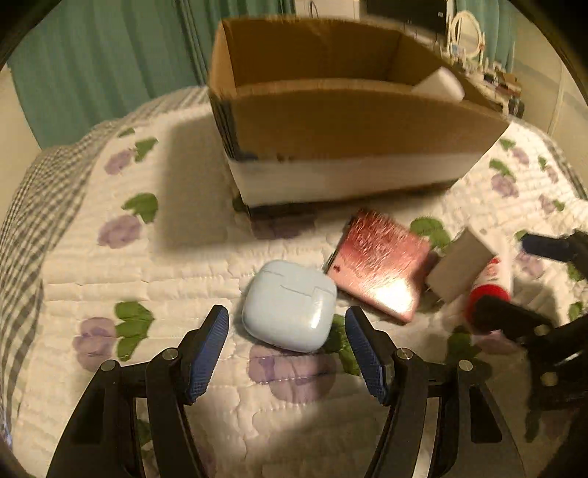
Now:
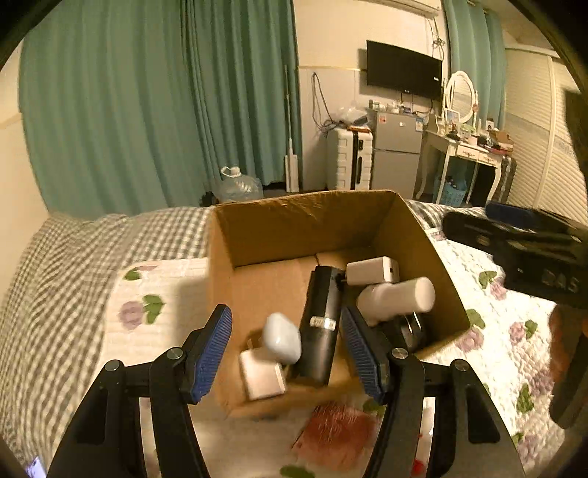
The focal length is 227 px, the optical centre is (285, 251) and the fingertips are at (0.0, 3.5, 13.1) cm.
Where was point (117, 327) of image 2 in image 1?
[103, 177]
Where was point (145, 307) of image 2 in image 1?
[136, 150]
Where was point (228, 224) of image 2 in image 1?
[233, 40]
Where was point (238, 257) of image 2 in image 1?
[242, 76]
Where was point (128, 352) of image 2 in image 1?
[111, 197]
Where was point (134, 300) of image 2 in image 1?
[125, 150]
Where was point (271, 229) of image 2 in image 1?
[279, 49]
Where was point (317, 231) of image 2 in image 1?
[327, 58]
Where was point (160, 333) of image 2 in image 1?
[149, 167]
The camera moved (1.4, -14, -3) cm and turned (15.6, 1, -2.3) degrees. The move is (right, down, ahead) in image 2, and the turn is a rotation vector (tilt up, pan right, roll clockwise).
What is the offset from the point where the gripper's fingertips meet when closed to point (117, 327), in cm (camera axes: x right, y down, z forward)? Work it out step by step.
Same point in image 1: (103, 177)
Lens distortion: too large to triangulate
Estimated depth ≈ 22.9 cm
Right of the camera ≈ -22.4 cm
Down from the camera ≈ 10.2 cm
Offset = (right, down, depth) - fingertips = (-22.4, 10.2, 22.9) - (0.0, 3.5, 13.1) = (-22.4, 6.7, 9.8) cm
If I closed now, would that point be between the fingertips? no
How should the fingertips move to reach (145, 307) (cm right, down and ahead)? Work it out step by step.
Same point in image 1: (136, 150)
Lens distortion: too large to triangulate
Estimated depth ≈ 25.4 cm
Right of the camera ≈ -18.6 cm
Down from the camera ≈ 7.4 cm
Offset = (right, down, depth) - fingertips = (-18.6, 7.4, 25.4) - (0.0, 3.5, 13.1) = (-18.6, 3.9, 12.3) cm
If I closed now, would that point be between the fingertips? no
